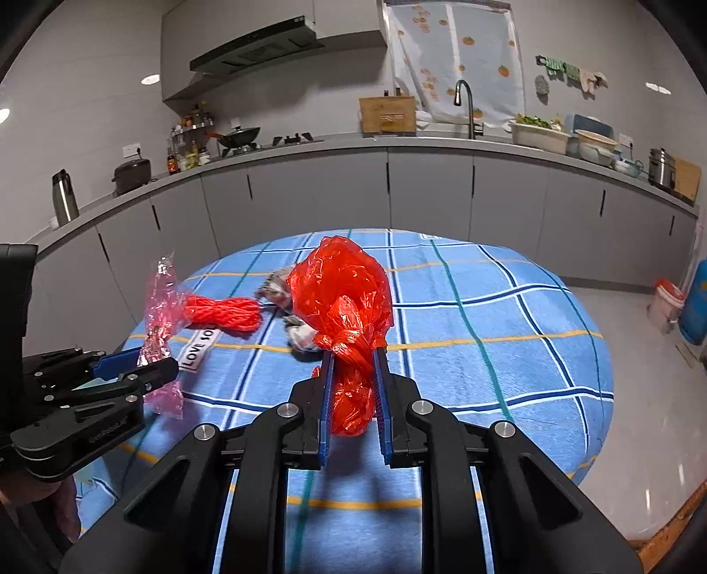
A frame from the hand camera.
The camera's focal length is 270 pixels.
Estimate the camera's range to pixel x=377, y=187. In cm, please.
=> About 132.9 cm
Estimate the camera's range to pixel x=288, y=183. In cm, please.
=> About 143.2 cm
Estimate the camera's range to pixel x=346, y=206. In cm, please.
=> About 142.9 cm
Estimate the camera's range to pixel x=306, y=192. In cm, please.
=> About 143.7 cm
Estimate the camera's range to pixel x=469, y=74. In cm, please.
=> About 130.2 cm
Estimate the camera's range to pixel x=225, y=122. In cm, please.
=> About 180.8 cm
